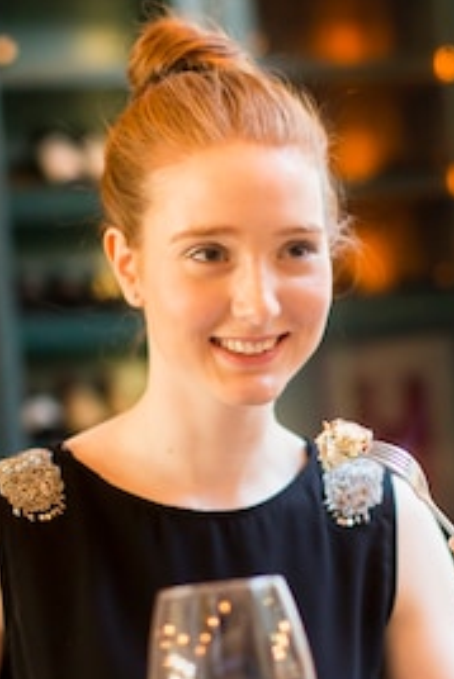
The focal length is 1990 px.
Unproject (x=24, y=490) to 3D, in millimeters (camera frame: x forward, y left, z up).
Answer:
(1958, 200, -149)

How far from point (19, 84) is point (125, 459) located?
427 centimetres

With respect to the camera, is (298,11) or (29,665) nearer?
(29,665)

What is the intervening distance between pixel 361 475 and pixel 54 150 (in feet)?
13.9

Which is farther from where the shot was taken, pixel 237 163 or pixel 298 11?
pixel 298 11

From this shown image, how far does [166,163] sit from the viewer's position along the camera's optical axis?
1981mm

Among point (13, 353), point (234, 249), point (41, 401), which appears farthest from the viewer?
point (41, 401)

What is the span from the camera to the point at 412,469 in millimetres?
1684

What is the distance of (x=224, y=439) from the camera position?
78.9 inches

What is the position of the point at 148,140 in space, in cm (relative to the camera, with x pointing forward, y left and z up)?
(201, 8, 20)

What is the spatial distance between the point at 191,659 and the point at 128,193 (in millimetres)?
996

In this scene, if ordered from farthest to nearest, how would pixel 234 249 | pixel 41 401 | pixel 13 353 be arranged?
pixel 41 401, pixel 13 353, pixel 234 249

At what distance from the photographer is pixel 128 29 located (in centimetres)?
648

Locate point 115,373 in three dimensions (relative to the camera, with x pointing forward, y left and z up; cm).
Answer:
(640, 36, -11)

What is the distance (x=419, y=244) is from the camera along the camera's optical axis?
6.77 metres

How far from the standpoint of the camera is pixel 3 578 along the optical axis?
6.28 feet

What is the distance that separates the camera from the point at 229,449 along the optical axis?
201 cm

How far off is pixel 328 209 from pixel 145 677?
1.79 ft

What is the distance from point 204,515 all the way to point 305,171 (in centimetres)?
36

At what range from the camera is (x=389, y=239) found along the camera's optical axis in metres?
6.73

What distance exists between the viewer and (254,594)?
112 centimetres

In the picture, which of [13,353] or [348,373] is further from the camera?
[348,373]

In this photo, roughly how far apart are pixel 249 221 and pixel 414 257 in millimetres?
4899
